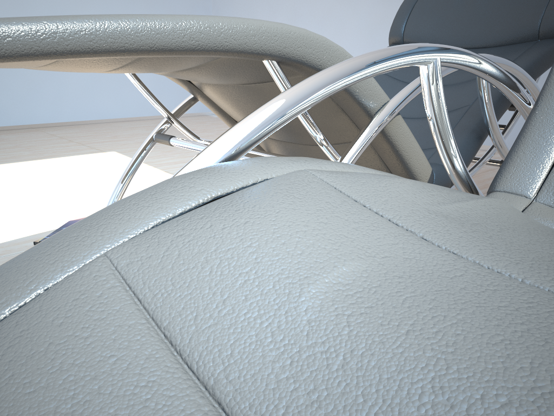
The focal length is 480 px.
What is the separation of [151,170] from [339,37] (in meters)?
2.60

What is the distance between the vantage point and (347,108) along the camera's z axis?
106 cm

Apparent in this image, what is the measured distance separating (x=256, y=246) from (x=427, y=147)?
1.30 m

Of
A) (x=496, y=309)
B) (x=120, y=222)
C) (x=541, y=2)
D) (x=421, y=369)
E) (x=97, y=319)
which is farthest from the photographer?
(x=541, y=2)

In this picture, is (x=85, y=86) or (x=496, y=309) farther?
(x=85, y=86)

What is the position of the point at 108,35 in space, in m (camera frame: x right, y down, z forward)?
(-0.23, -0.24, 0.67)

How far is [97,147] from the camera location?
389cm

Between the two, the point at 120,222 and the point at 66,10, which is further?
the point at 66,10

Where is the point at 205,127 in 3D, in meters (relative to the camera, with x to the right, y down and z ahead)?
(-0.77, -0.87, 5.18)

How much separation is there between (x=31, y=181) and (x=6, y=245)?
3.56 ft

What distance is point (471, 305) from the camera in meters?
0.25

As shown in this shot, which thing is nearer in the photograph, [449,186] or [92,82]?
[449,186]

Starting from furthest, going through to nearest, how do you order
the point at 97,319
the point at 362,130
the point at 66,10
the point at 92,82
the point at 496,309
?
the point at 92,82
the point at 66,10
the point at 362,130
the point at 97,319
the point at 496,309

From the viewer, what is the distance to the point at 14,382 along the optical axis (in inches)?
9.4

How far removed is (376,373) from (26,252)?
0.26 metres

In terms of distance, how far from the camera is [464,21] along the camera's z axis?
1.91 m

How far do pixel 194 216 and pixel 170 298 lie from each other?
80mm

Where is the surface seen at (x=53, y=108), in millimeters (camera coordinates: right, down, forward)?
(-2385, -1064, 5114)

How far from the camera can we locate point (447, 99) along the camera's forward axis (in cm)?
163

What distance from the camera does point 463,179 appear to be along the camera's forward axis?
86 cm

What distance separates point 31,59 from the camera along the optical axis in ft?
2.07

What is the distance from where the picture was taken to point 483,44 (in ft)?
6.03

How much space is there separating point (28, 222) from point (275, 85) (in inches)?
56.7
